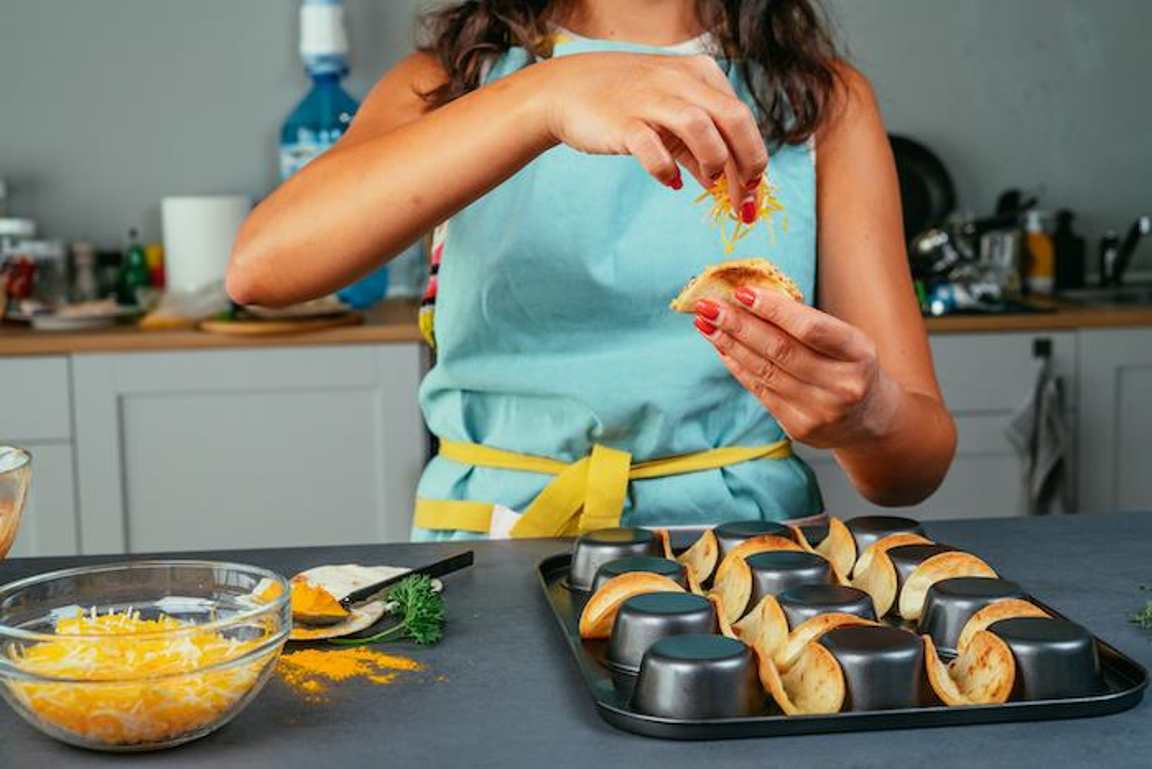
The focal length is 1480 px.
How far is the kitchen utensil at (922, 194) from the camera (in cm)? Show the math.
Edge pixels: (892, 132), (911, 243)
Physical span: about 24.8 cm
Apparent span = sqrt((911 - 892)^2 + (243 - 132)^2) = 113 px
Depth = focal length * physical span / apparent span = 1480 * 24.8 / 113 = 324.8 cm
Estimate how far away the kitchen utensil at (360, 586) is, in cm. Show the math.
Edge pixels: (292, 581), (474, 561)
Physical span: about 12.9 cm
Apparent span = sqrt((474 - 292)^2 + (581 - 561)^2) = 183 px
Depth = focal length * physical span / apparent span = 1480 * 12.9 / 183 = 104.3 cm
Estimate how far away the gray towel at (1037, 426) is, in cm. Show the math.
Edge pixels: (1038, 339), (1043, 515)
Physical span: about 33.4 cm
Apparent span = sqrt((1043 - 1038)^2 + (515 - 339)^2) = 176 px
Depth = focal length * physical span / apparent span = 1480 * 33.4 / 176 = 280.9 cm
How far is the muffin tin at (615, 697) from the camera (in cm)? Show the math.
Edge pixels: (545, 601), (1142, 697)
Physical span: about 33.0 cm
Apparent span = sqrt((1142 - 545)^2 + (697 - 601)^2) = 605 px
Depth = focal length * physical span / apparent span = 1480 * 33.0 / 605 = 80.7 cm
